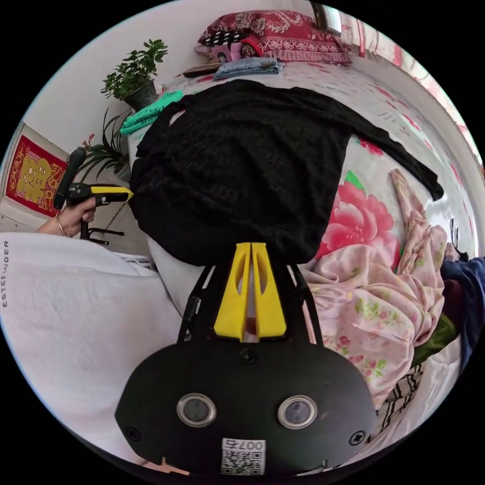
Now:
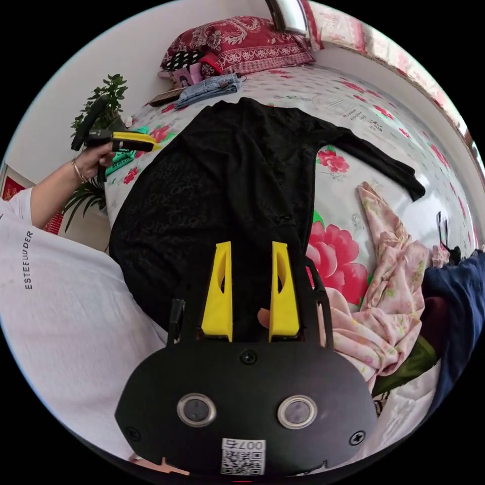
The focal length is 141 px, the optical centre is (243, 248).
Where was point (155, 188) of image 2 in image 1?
[194, 138]
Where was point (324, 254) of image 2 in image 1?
[367, 218]
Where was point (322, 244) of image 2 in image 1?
[364, 209]
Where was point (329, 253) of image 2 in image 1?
[370, 218]
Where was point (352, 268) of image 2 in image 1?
[389, 236]
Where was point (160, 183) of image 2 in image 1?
[201, 134]
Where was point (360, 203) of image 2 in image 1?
[393, 185]
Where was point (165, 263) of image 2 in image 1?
[202, 204]
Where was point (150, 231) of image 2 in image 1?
[185, 174]
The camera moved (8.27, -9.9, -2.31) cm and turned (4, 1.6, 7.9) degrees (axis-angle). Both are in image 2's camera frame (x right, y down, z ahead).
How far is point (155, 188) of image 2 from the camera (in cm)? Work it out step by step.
Match in image 1: (194, 138)
Lens distortion: too large to triangulate
Estimated depth ≈ 39.5 cm
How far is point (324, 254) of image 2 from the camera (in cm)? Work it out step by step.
Match in image 1: (367, 218)
Lens distortion: too large to triangulate
Estimated depth ≈ 27.3 cm
